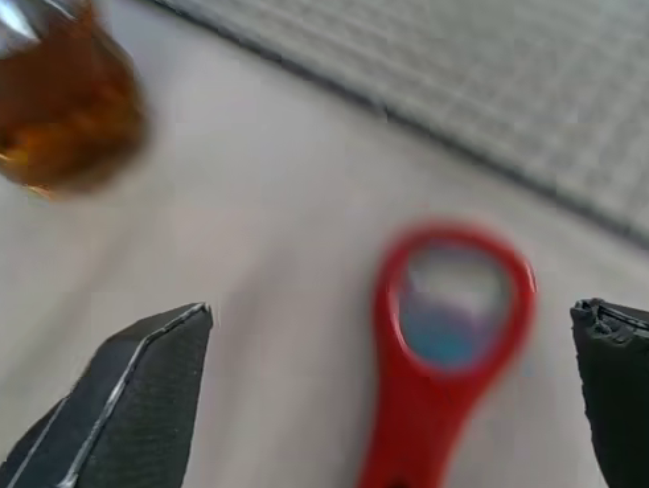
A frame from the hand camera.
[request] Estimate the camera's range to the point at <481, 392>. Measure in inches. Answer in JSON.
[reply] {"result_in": 5.4}
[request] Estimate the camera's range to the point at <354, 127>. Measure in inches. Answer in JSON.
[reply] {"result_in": 7.4}
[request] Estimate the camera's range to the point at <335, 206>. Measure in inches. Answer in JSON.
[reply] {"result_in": 6.7}
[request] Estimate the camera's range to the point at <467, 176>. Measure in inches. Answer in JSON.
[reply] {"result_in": 7.0}
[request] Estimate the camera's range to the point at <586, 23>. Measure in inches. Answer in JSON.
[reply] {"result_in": 8.7}
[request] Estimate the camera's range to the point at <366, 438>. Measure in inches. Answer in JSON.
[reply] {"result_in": 5.2}
